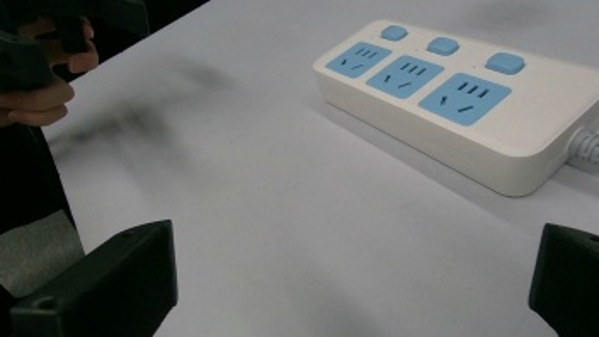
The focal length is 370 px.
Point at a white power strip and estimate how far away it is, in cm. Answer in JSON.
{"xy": [485, 104], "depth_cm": 18.1}
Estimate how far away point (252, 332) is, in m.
0.177
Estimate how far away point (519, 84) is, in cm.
18.4
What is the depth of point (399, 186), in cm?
20.5
